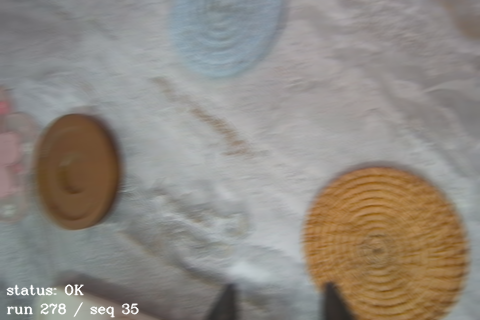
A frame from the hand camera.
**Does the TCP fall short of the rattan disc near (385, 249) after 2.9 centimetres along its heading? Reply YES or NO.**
YES.

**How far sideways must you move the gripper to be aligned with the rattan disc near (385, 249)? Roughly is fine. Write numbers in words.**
Right eight centimetres.

